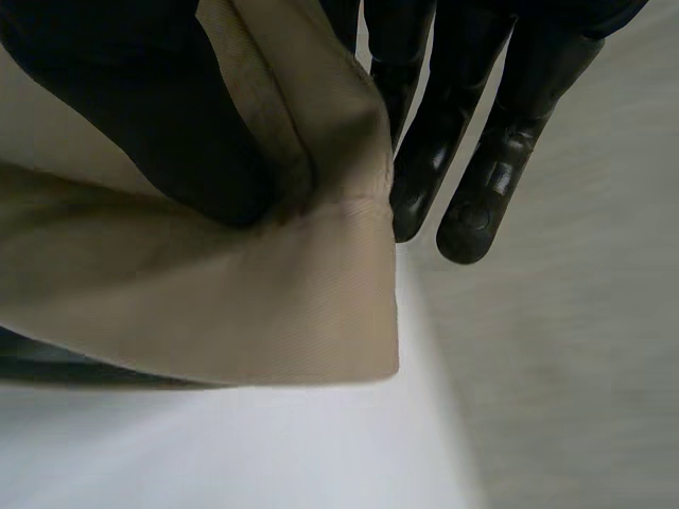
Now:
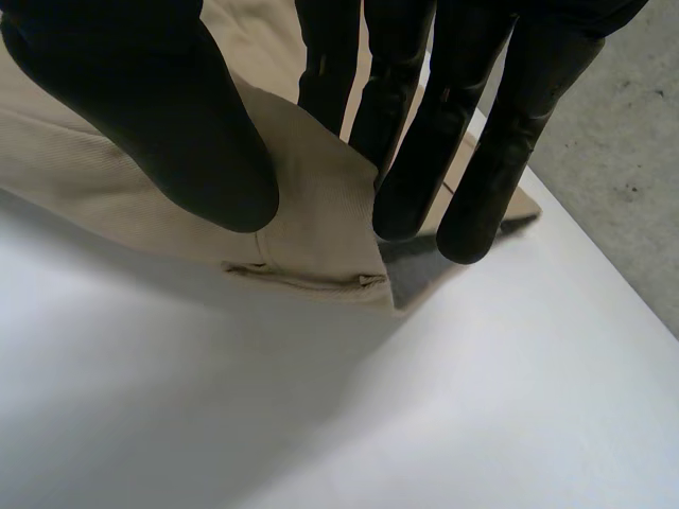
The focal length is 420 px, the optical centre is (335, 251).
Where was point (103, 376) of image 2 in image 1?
out of view
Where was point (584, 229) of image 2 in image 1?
[411, 279]
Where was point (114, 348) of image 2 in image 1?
out of view
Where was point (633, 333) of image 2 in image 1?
[407, 388]
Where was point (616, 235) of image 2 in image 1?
[432, 293]
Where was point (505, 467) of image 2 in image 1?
out of view
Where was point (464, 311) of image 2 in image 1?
[251, 407]
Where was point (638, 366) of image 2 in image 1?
[395, 422]
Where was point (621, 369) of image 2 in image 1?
[378, 430]
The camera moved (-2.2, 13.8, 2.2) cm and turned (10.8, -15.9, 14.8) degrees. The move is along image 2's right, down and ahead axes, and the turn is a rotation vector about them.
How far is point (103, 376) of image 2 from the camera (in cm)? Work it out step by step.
In image 1: out of view, so can't triangulate
Depth by eye ~ 13.6 cm
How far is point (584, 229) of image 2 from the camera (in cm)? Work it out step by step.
In image 1: (411, 279)
Lens distortion: small
Corrected for the turn = (411, 279) rotated by (-10.8, 15.9, -14.8) degrees = (561, 327)
Shift in y = 327 - 229 = 98 px
Pixels from centre = 327 - 251 = 76 px
Depth = (focal length * move down - pixels from centre * move ahead) / shift = (420 * 13.8 - 76 * 2.2) / 98 = (5796 - 167.2) / 98 = 5628.8 / 98 = 57.4 cm
